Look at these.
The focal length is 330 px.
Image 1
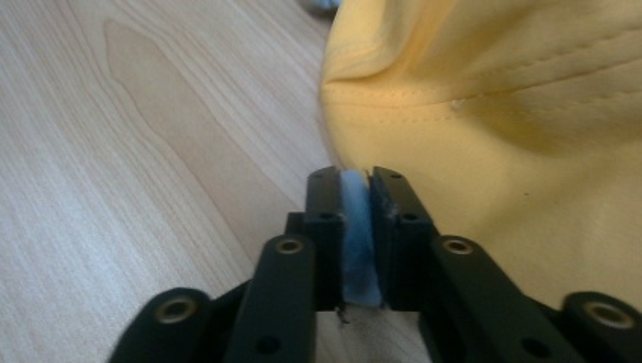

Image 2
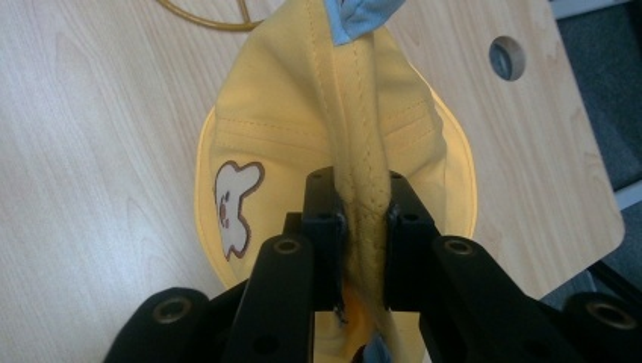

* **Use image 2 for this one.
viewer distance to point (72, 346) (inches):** 9
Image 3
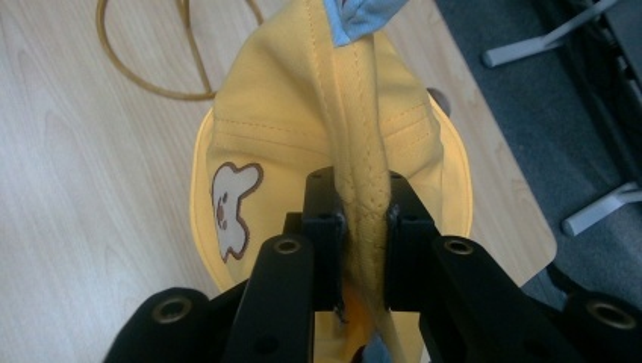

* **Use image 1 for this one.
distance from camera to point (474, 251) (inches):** 3
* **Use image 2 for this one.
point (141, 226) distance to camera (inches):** 10
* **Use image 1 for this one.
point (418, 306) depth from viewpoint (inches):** 3
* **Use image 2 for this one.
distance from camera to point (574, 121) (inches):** 15
